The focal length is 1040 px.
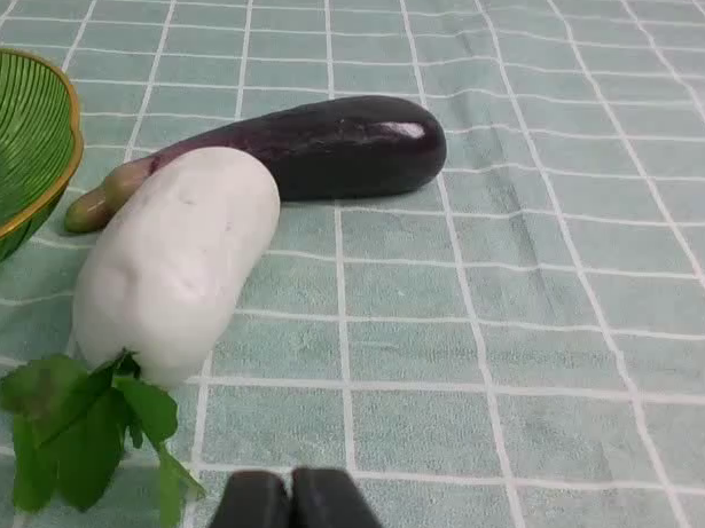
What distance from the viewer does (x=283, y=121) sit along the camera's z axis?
1.439 ft

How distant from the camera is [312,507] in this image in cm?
10.3

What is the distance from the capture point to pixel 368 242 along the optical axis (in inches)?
16.99

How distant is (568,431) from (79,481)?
157 mm

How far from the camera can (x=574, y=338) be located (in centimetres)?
38.8

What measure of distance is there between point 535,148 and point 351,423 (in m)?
0.223

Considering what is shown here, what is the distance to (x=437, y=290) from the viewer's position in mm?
406

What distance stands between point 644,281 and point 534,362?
0.247 feet

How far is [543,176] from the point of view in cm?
48.9

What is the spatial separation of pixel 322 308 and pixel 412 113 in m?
0.113

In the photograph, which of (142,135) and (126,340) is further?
(142,135)

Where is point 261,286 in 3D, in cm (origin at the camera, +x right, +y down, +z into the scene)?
(-3.5, 0.9, 39.8)

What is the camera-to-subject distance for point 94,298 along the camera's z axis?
31.3cm

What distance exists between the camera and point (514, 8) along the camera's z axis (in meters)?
0.668

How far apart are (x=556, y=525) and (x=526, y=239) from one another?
15.8 cm

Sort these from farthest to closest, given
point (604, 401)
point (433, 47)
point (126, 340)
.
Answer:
point (433, 47), point (604, 401), point (126, 340)

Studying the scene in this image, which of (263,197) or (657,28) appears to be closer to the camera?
(263,197)

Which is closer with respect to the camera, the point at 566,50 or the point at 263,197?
the point at 263,197

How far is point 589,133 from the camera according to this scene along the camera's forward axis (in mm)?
529

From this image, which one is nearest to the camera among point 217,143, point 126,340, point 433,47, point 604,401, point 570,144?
point 126,340

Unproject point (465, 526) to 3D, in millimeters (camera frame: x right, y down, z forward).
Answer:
(33, 77, 307)

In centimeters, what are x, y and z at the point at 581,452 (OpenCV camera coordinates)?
(7.2, 6.0, 33.7)

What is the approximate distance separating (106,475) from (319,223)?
17.0cm
